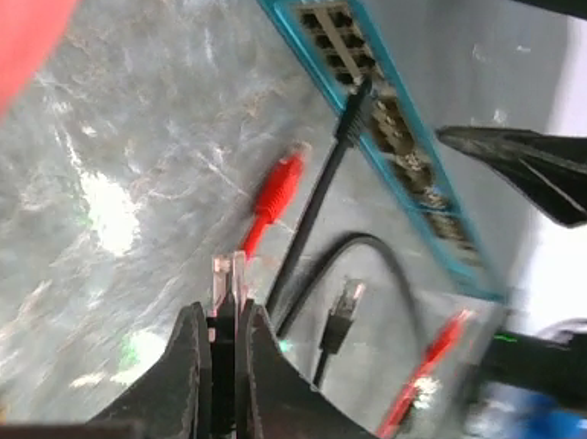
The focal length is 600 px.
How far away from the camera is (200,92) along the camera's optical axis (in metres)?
0.23

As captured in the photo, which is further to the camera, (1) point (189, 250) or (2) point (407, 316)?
(2) point (407, 316)

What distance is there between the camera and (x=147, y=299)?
21.4cm

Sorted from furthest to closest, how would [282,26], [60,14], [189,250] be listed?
1. [282,26]
2. [189,250]
3. [60,14]

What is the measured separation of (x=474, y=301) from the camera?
2.031 feet

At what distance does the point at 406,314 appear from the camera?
45.8 centimetres

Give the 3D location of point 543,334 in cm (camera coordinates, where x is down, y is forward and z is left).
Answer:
(13.1, 69.9, -28.2)

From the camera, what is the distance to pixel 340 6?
241 mm

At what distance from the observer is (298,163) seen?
0.28 meters

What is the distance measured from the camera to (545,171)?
298 mm

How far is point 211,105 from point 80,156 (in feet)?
0.22

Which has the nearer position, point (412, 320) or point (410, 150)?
point (410, 150)

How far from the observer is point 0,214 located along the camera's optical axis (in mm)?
160

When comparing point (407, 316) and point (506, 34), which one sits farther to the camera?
point (407, 316)

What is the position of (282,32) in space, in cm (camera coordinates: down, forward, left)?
(-8.2, 26.6, 0.5)

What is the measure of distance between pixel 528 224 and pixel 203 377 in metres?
0.53

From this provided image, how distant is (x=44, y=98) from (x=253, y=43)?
107mm

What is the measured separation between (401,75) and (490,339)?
0.49 metres

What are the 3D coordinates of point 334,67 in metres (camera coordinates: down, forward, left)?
(-0.070, 0.281, -0.018)

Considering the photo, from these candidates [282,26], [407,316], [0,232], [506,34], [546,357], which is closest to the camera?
[0,232]

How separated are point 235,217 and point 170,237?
0.04m

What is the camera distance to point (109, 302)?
0.652ft

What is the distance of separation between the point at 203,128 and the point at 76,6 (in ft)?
0.23
